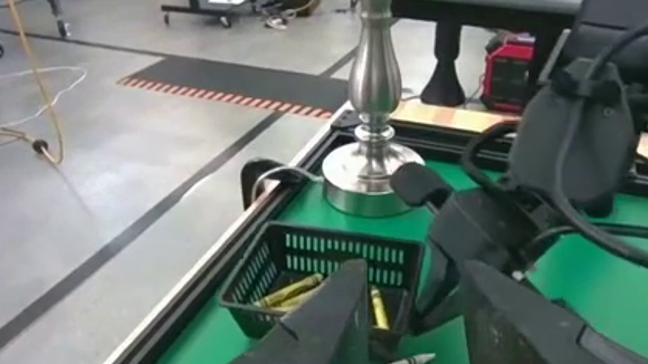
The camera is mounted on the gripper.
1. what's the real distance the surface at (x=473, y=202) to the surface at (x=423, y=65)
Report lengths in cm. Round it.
309 centimeters
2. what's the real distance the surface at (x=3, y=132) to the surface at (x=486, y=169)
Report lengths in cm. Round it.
278 centimeters
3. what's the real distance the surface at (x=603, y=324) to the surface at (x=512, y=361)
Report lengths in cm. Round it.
42 centimeters
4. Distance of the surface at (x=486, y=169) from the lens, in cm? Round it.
66 centimeters
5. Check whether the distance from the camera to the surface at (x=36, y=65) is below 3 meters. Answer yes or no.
No
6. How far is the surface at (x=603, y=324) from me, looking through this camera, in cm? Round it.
42 centimeters
